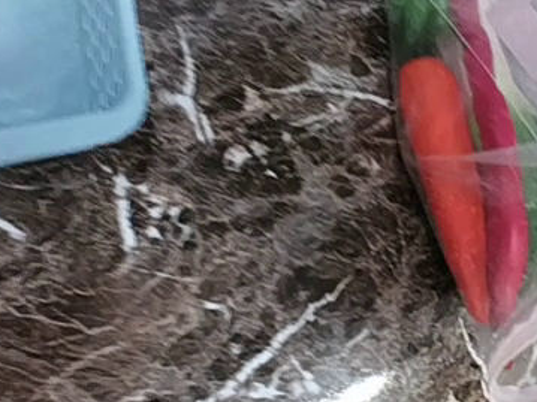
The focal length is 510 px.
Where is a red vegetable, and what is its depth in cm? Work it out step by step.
Position in the image: (431, 99)
Edges: (420, 59), (486, 323)
Apparent size = √((486 - 420)² + (323 - 59)²) = 272 px
Physical size ≈ 17.1 cm
Distance = focal length · physical size / apparent size = 510 · 17.1 / 272 = 32.1 cm
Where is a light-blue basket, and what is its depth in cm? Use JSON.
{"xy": [33, 73], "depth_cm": 22.5}
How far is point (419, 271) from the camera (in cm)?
33.3
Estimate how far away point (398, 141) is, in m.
0.347
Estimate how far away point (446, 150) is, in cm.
30.3
